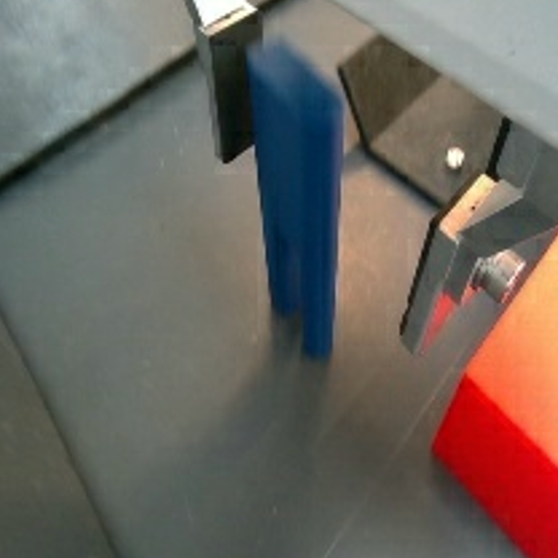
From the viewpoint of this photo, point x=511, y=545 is 15.5 centimeters away.
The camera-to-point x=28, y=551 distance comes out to 13.9 centimeters.
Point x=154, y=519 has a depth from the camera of 16.9 centimeters.
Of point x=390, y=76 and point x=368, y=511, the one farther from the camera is point x=390, y=76.
